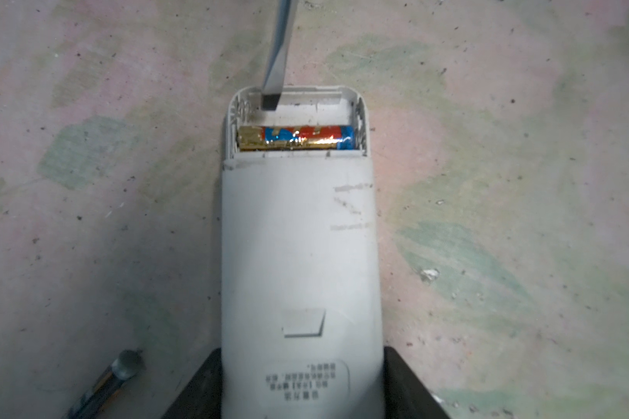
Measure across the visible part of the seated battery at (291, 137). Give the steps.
Actual size ≈ 4.4 cm
Endpoints: (237, 138), (354, 137)
Size in pixels = √((354 - 237)² + (138 - 137)²) = 117 px
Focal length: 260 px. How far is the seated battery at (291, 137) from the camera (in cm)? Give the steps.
Distance = focal length × actual size / size in pixels = 260 × 4.4 / 117 = 9.8 cm
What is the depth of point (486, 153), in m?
0.103
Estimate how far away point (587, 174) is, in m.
0.099
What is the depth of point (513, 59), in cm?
10.6
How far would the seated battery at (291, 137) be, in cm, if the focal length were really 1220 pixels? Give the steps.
Distance = focal length × actual size / size in pixels = 1220 × 4.4 / 117 = 45.9 cm
